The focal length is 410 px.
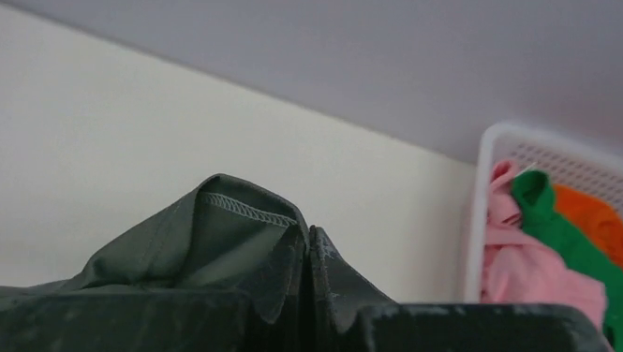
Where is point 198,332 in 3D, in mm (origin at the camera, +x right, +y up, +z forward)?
(-9, -12, 32)

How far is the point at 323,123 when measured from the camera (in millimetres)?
519

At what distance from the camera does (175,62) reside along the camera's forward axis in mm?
516

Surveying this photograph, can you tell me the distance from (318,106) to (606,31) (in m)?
0.303

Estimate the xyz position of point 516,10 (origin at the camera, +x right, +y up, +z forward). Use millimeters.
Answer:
(172, 138, 333)

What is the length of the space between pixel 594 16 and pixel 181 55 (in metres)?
0.432

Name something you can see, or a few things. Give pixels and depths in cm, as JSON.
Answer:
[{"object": "green t-shirt", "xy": [564, 237], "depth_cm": 38.9}, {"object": "pink t-shirt", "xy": [516, 269], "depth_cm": 33.5}, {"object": "orange t-shirt", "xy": [609, 228], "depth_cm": 42.3}]

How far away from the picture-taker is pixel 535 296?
31.6 centimetres

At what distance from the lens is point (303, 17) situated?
0.401 metres

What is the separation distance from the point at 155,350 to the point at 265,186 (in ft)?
1.445

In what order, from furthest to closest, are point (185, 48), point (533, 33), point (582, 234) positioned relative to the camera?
point (185, 48)
point (582, 234)
point (533, 33)

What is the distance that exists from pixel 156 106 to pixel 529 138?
0.429 meters

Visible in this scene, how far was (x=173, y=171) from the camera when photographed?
456 millimetres

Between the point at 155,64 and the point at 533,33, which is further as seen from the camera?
the point at 155,64

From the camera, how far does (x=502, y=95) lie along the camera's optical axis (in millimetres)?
417

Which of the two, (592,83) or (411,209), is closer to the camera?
(592,83)

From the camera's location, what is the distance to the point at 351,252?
0.456 meters

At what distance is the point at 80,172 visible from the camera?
1.432ft
